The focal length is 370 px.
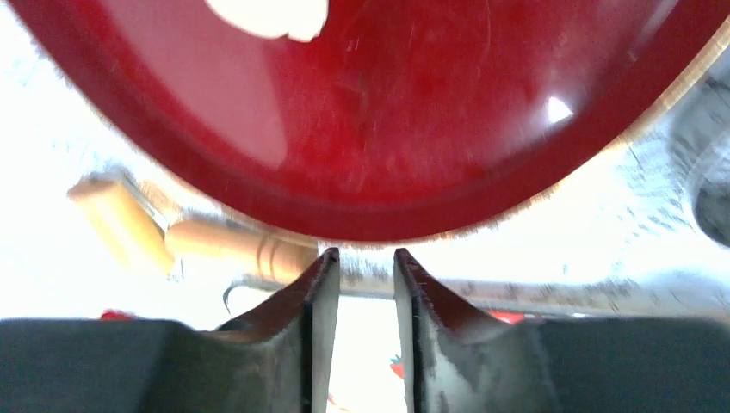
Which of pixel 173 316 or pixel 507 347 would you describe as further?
pixel 173 316

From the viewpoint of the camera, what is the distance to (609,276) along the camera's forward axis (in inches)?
7.31

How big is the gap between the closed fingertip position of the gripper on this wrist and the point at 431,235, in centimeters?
4.4

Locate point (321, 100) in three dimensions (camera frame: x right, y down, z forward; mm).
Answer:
(-23, -54, 181)

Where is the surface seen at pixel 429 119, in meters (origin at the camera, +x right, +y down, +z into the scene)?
(0.028, -0.041, 0.167)

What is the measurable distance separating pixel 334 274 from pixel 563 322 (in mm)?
110

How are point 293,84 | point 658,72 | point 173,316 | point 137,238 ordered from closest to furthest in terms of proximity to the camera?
point 658,72
point 293,84
point 137,238
point 173,316

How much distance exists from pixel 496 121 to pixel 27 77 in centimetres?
31.9

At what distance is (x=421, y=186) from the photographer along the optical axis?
0.621ft

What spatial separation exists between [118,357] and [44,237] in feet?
1.785

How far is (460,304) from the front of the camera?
0.293ft

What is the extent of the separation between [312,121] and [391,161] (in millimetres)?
45

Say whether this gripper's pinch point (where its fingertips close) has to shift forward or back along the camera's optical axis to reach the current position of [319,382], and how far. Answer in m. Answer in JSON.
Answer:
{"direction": "back", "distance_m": 0.041}

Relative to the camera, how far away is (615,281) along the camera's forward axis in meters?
0.186

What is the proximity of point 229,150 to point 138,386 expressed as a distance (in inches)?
8.27

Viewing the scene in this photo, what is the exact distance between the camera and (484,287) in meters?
0.223

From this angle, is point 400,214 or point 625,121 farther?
point 400,214

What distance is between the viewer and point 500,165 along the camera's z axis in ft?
0.540

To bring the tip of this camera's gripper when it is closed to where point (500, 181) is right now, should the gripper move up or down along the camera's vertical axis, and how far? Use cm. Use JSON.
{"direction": "up", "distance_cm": 3.1}

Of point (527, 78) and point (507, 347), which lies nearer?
point (507, 347)

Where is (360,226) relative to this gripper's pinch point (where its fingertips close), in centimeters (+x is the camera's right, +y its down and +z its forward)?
(-0.4, -1.0, 5.5)

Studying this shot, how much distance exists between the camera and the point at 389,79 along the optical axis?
0.162 meters

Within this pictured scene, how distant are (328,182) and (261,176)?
0.045 metres

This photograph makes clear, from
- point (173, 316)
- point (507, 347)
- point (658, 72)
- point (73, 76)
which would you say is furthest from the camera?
point (173, 316)

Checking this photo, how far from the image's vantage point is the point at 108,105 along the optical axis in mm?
212

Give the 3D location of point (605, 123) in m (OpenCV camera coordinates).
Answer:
(0.083, -0.030, 0.128)

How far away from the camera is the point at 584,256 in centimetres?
18.4
